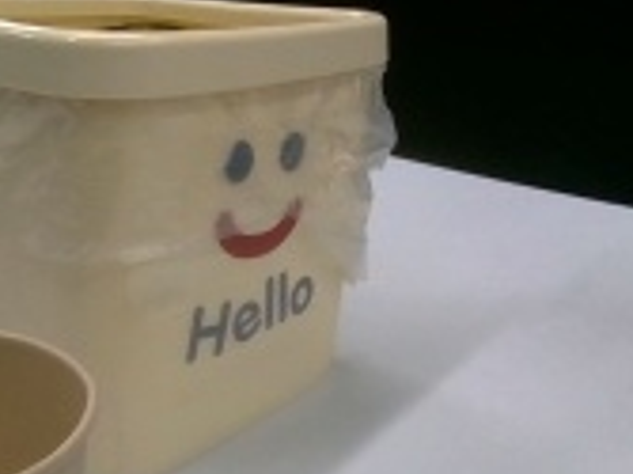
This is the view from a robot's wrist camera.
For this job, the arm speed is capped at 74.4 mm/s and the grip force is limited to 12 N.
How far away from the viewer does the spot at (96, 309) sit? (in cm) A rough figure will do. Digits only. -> 24
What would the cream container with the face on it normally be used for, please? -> It is normally used for holding or storing things.
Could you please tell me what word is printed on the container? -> Hello
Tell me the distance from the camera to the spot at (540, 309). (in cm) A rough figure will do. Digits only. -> 44
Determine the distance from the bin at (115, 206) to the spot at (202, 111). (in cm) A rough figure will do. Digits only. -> 4
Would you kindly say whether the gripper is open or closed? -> The gripper can't be seen in this photo, so I can't tell whether it is open or closed.
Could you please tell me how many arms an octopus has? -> An octopus has eight arms.
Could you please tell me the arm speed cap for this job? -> 74.4 mm/s
